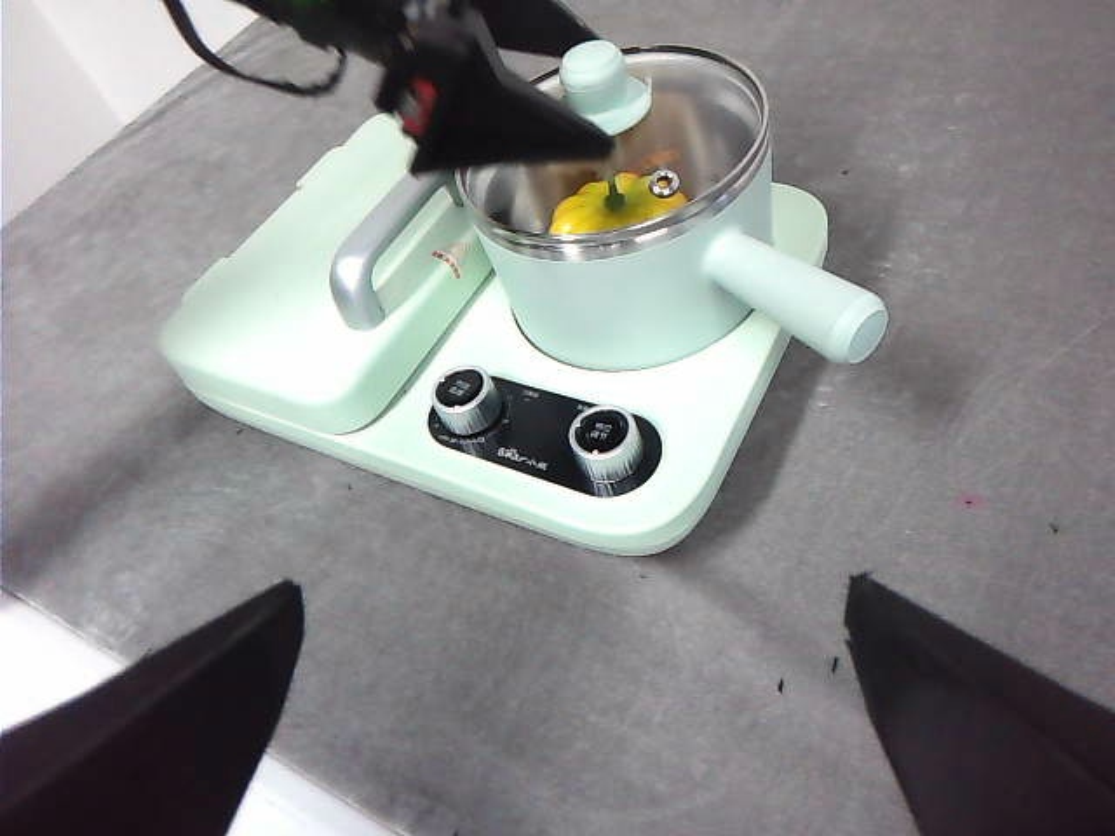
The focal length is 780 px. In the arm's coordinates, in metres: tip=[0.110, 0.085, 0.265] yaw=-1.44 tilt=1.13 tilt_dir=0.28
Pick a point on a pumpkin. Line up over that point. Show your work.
Pumpkin: at (614, 204)
Spot straight below the gripper: below the image
Offset right in the image ≈ -0.014 m
Offset up in the image ≈ 0.298 m
Image right, in the arm's axes = (cos(yaw), sin(yaw)) = (cos(-1.44), sin(-1.44)) = (0.130, -0.991)
Image up, in the arm's axes = (-sin(yaw), cos(yaw)) = (0.991, 0.130)
Move = offset right × image right + offset up × image up = -0.014 × (0.130, -0.991) + 0.298 × (0.991, 0.130) = (0.293, 0.053) m
New position = tip + move = (0.110, 0.085) + (0.293, 0.053) = (0.403, 0.138) m
Distance to move = √(0.293² + 0.053²) = 0.298 m
Lined up to begin with (within 0.02 m)? 0.298 ≥ 0.02, so no
